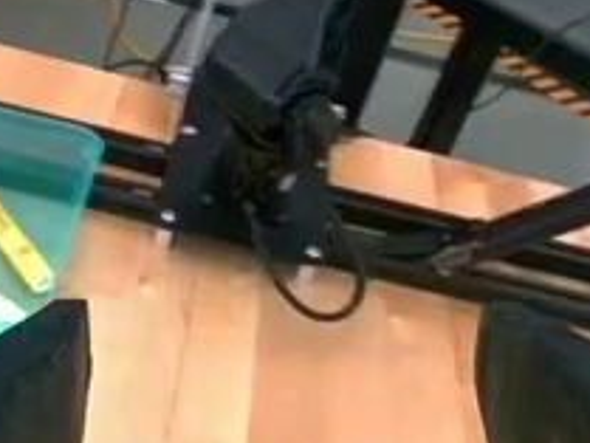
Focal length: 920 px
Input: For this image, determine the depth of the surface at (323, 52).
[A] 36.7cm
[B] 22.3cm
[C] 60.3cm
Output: C
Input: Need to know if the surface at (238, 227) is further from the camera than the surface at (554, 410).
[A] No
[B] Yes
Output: B
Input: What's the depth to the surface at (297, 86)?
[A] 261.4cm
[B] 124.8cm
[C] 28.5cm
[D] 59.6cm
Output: D
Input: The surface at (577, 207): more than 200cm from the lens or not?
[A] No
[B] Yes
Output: A
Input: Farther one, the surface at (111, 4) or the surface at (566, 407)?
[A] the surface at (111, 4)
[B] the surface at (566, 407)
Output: A
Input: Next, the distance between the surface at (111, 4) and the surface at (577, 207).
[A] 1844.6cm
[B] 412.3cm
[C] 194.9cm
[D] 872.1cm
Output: C
